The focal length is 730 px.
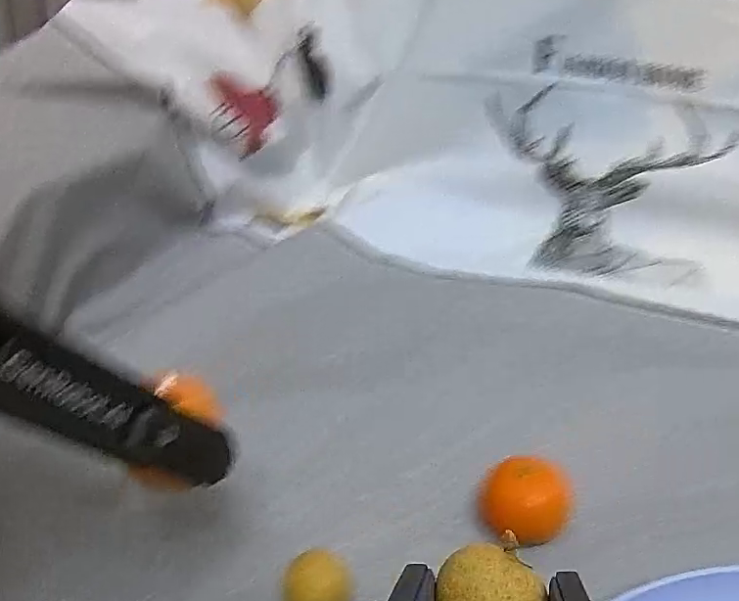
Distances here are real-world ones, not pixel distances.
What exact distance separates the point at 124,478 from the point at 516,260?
299mm

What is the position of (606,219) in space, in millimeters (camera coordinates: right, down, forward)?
(173, -63, 523)

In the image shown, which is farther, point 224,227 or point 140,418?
point 224,227

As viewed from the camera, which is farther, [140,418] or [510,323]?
[510,323]

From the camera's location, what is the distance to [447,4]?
1.840 feet

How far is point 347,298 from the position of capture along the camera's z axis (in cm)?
46.6

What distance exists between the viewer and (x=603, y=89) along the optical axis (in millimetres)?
530

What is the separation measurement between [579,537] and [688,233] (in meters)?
0.29

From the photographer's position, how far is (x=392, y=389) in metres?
0.39

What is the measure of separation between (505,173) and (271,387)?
276 millimetres

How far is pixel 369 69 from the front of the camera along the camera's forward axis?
0.60m

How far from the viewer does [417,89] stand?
59.3 centimetres

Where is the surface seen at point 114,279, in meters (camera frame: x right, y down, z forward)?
(-0.175, -0.019, 0.481)

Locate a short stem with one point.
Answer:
[510, 541]

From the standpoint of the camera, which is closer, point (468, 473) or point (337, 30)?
point (468, 473)

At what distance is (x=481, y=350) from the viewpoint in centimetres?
40.9

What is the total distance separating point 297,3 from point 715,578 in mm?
533

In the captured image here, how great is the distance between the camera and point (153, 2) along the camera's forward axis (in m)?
0.53
